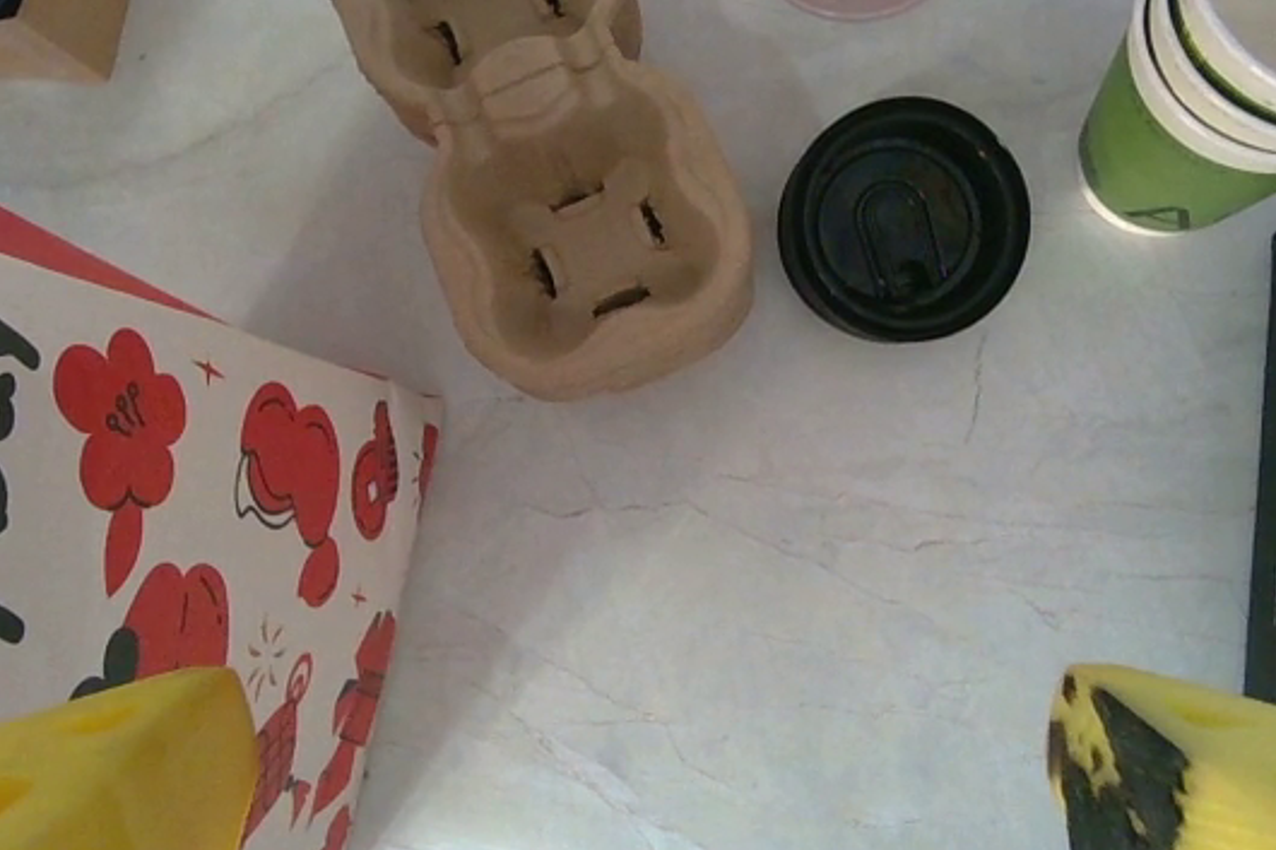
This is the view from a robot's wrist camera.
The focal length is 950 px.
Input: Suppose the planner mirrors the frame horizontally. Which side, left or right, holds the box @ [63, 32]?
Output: right
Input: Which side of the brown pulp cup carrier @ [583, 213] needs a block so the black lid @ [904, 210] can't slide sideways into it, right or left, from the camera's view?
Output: right
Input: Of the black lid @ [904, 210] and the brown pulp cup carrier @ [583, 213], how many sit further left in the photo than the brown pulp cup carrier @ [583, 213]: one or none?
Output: none
